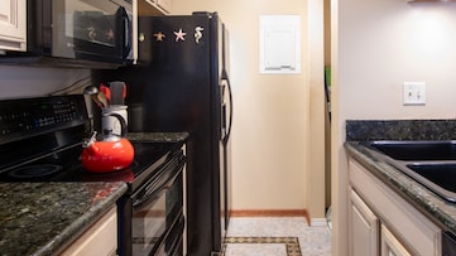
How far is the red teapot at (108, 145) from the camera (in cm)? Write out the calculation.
Endpoints: (108, 112), (108, 173)
Real size ≈ 23.9 cm
Size in the image = 173 - 112 = 61 px
Focal length ≈ 330 px
Depth = focal length × real size / size in the image = 330 × 23.9 / 61 = 129.3 cm
